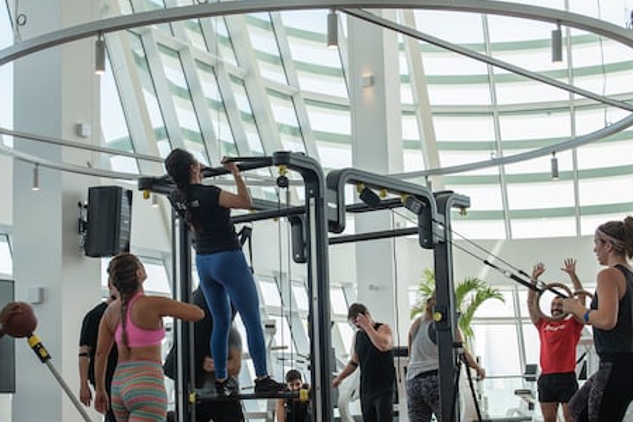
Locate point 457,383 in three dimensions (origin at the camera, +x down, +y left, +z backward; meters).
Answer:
(1.13, -0.93, -6.57)

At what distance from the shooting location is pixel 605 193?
1942 cm

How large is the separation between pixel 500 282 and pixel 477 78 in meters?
4.09

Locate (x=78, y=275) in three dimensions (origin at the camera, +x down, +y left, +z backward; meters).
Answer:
(0.55, 2.07, -8.60)

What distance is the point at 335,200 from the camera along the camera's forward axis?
6077mm

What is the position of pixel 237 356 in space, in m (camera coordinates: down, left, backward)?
(0.92, 0.50, -6.24)

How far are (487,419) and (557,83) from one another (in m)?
6.39

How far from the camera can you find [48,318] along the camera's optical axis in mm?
8458

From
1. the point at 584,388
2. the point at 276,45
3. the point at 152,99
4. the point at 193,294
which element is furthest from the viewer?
the point at 276,45

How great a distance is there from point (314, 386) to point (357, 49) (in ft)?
27.1

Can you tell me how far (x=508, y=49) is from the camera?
793 inches

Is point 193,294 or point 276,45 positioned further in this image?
point 276,45

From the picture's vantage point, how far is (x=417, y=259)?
65.4 ft

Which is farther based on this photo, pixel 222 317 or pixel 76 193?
pixel 76 193

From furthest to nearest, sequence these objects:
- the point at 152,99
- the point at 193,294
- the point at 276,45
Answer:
1. the point at 276,45
2. the point at 152,99
3. the point at 193,294

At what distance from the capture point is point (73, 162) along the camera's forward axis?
921 cm

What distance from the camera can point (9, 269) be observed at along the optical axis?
11.6m

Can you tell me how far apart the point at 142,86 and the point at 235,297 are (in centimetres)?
998

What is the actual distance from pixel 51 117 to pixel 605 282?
17.9 feet

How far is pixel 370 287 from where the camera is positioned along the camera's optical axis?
41.2 feet

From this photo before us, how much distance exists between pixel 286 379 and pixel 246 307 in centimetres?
299

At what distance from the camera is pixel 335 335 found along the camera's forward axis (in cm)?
1670

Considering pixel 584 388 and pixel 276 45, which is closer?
pixel 584 388
